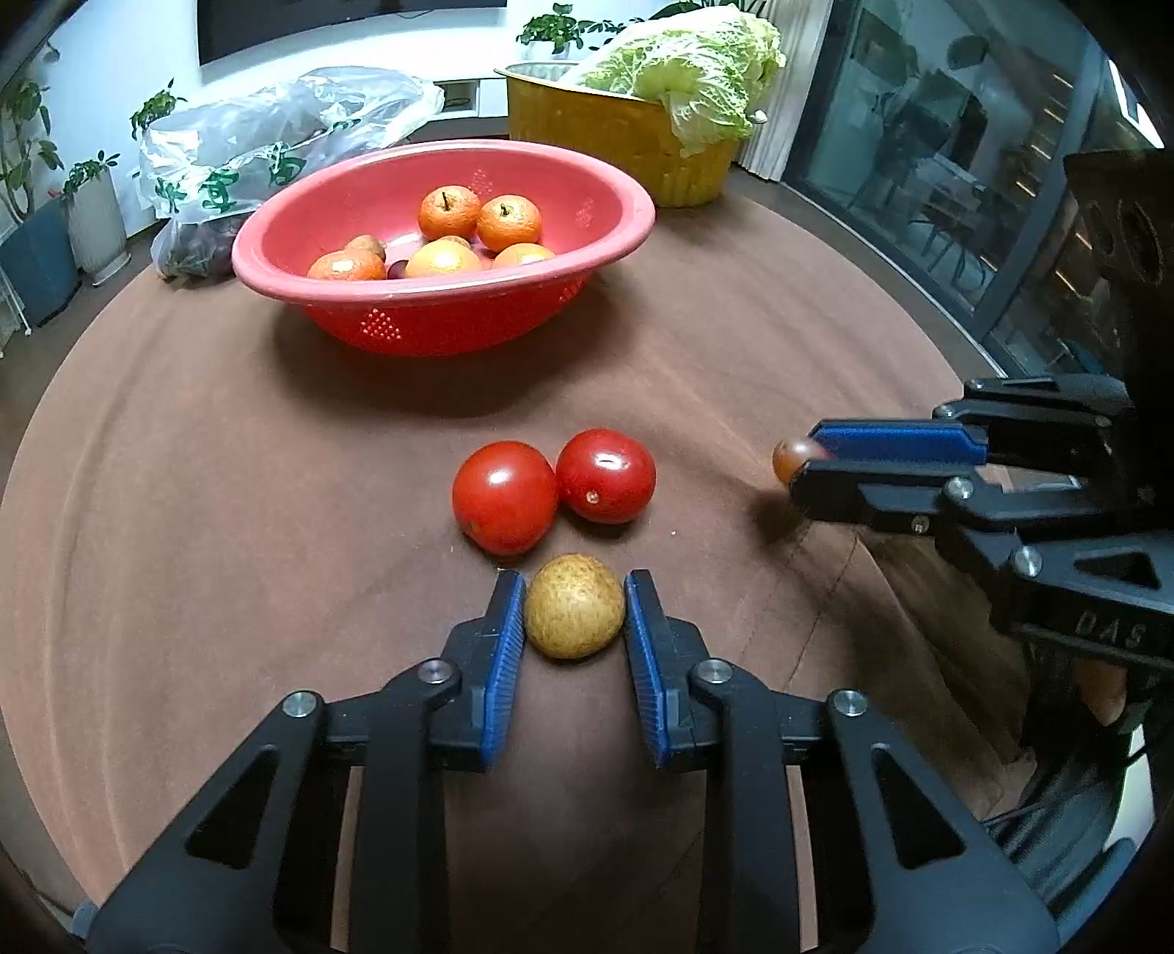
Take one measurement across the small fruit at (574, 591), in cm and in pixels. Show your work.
Actual span ~ 2.8 cm
Edge pixels: (574, 553), (574, 661)
Apparent span = 661 - 553 = 108 px
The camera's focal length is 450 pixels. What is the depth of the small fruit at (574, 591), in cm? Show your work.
Distance = focal length * actual span / apparent span = 450 * 2.8 / 108 = 11.7 cm
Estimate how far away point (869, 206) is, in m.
1.831
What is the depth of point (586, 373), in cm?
18.8
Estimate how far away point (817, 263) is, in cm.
31.0
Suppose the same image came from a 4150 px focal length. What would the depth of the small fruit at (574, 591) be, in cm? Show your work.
Distance = focal length * actual span / apparent span = 4150 * 2.8 / 108 = 107.6 cm
